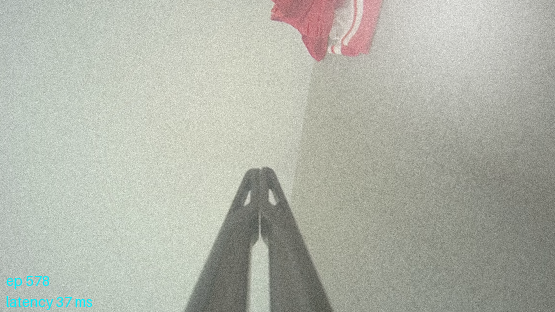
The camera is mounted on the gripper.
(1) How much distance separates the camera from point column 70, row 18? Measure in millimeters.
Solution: about 507 mm
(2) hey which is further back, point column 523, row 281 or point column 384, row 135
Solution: point column 384, row 135
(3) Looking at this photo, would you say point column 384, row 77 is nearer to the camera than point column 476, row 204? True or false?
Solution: false
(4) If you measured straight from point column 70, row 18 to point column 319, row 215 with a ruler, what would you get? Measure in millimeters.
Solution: about 667 mm
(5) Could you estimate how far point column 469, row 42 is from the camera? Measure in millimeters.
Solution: about 157 mm
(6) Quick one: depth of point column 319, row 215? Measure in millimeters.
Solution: about 353 mm
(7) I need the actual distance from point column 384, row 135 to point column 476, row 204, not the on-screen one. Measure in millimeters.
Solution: about 100 mm
